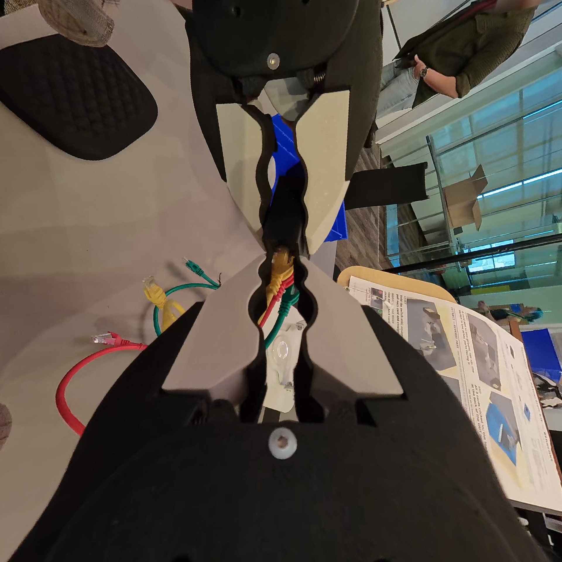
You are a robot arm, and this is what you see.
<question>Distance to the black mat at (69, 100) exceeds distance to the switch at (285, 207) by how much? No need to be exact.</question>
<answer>140 mm</answer>
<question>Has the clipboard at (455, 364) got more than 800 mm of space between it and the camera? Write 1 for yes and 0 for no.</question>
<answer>0</answer>
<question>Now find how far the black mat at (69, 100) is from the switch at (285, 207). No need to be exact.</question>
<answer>351 mm</answer>
